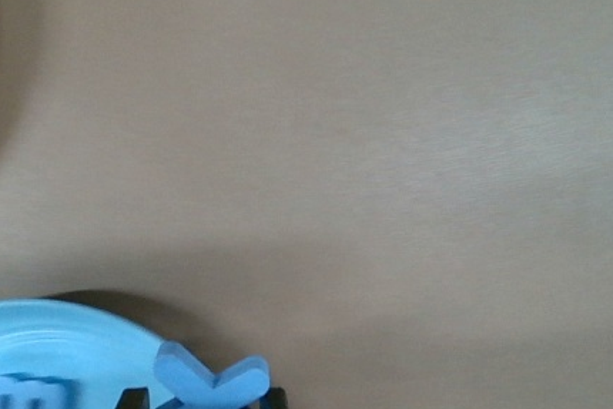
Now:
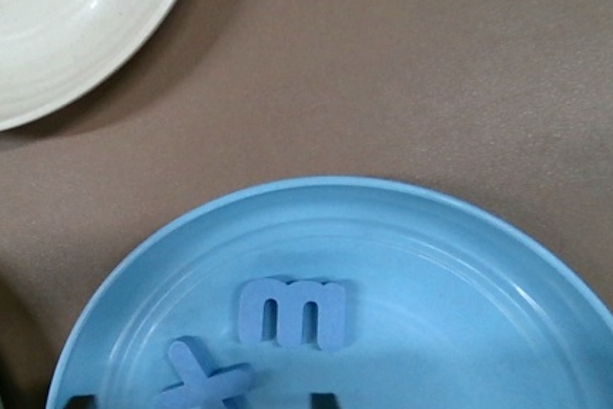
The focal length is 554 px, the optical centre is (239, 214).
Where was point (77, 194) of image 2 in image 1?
out of view
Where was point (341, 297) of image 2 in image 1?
[59, 393]
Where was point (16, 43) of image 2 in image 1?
out of view
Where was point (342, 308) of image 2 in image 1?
[60, 402]
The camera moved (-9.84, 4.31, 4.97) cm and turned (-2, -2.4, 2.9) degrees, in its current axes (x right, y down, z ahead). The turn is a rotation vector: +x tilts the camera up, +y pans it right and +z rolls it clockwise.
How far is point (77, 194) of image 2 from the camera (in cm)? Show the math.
Match in image 1: out of view, so can't triangulate
Estimated depth ≈ 21.6 cm
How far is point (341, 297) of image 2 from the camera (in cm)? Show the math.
Match in image 1: (59, 393)
Lens distortion: small
With the camera's turn undone = (59, 393) rotated by (2, 2.4, -2.9) degrees = (95, 378)
Shift in x = 95 - 341 = -246 px
Pixels from centre = 95 - 239 = -144 px
Depth = (focal length * move right - pixels from centre * move ahead) / shift = (554 * (-9.84) - (-144) * 4.97) / (-246) = (-5451.36 - (-715.68)) / (-246) = -4735.68 / (-246) = 19.3 cm
